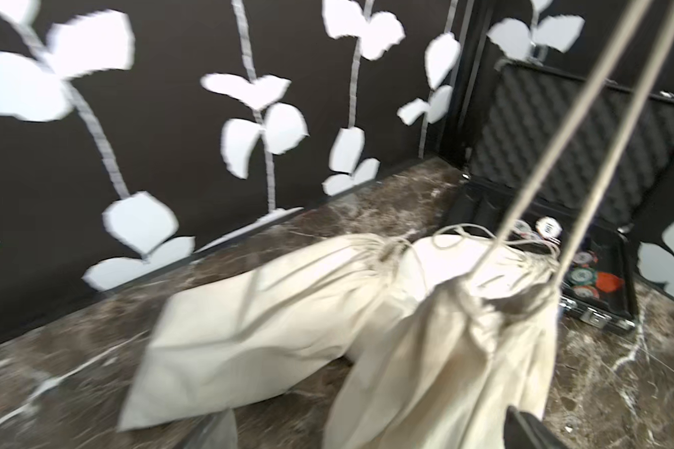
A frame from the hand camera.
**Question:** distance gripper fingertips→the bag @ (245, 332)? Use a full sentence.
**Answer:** From the end effector fingertips to the bag @ (245, 332) it is 27.2 centimetres.

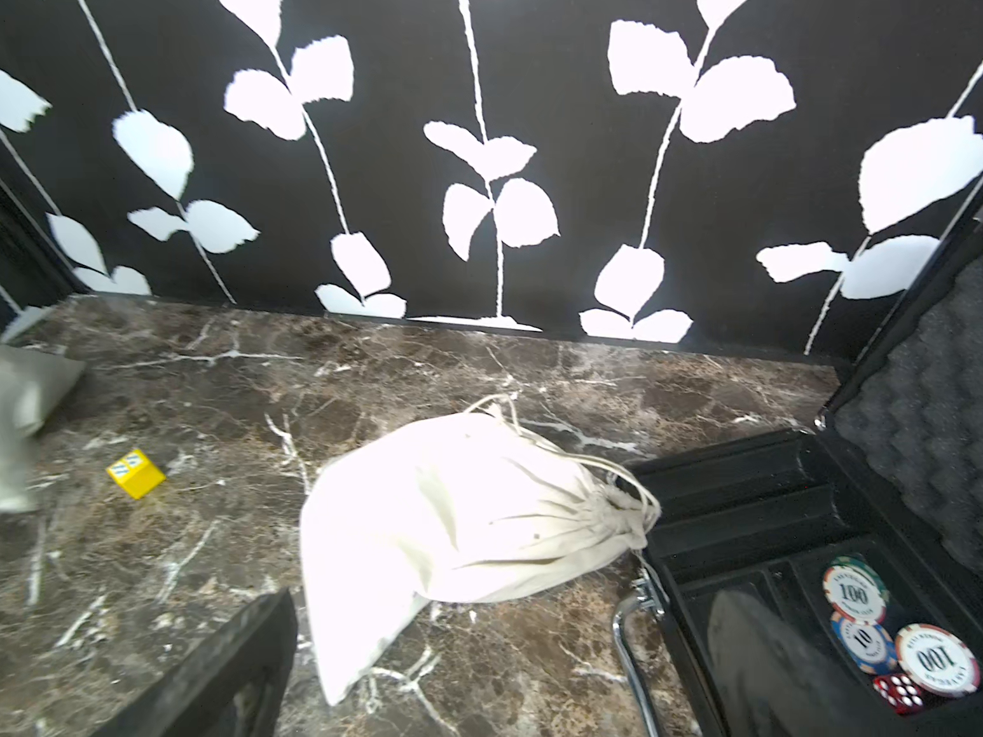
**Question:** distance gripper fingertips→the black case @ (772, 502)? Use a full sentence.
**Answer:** From the end effector fingertips to the black case @ (772, 502) it is 37.3 centimetres.

